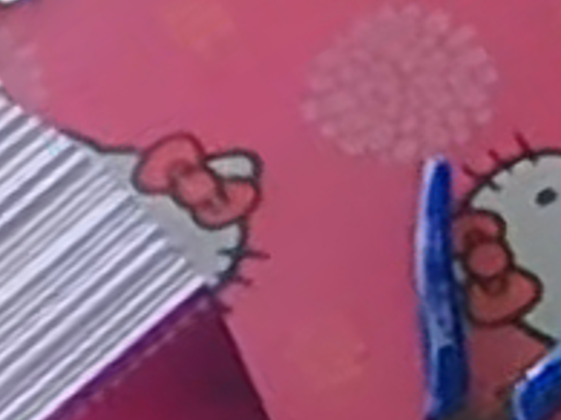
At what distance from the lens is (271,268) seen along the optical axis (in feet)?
1.975

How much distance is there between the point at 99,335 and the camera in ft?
1.650

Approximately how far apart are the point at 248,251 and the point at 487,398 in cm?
9.3

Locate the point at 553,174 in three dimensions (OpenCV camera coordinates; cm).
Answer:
(8.9, -1.2, 61.7)

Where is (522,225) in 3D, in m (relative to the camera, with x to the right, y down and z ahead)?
(0.078, 0.005, 0.608)

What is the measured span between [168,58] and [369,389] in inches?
5.87

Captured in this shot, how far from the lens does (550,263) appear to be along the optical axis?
1.965 feet

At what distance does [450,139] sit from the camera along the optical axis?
62.4cm

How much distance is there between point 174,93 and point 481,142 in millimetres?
106

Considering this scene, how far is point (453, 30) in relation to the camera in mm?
655

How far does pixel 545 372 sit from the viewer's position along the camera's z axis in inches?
22.57

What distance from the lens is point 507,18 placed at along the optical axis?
65.5cm

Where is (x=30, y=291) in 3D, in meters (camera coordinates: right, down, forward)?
(-0.068, 0.022, 0.515)

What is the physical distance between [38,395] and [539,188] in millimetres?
198

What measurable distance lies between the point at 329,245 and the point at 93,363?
127 mm

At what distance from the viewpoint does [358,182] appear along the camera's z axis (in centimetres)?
61.7

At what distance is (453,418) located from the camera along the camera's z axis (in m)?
0.561

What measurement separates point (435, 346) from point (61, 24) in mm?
185
